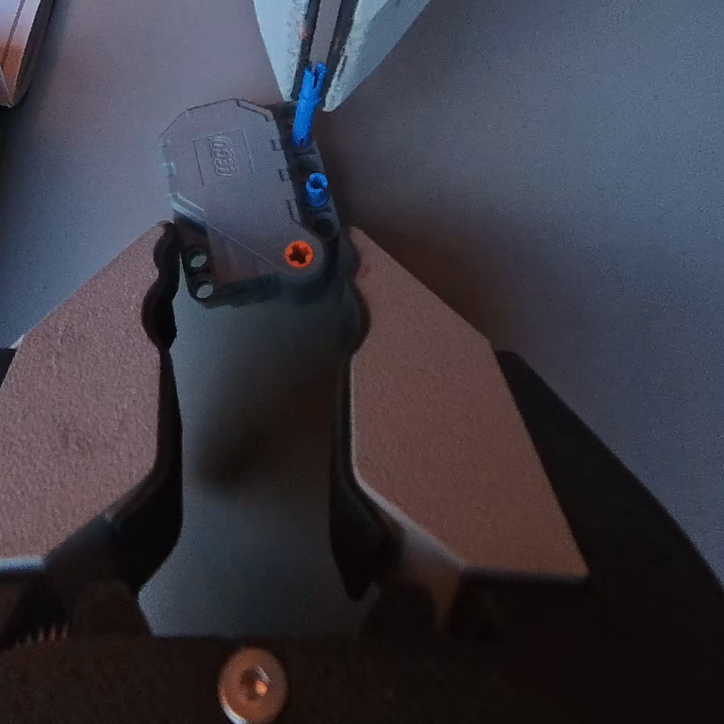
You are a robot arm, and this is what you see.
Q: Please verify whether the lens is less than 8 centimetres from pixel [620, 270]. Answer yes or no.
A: no
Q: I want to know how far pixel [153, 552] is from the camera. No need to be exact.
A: 7 centimetres.
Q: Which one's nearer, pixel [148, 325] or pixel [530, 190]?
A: Should be pixel [148, 325].
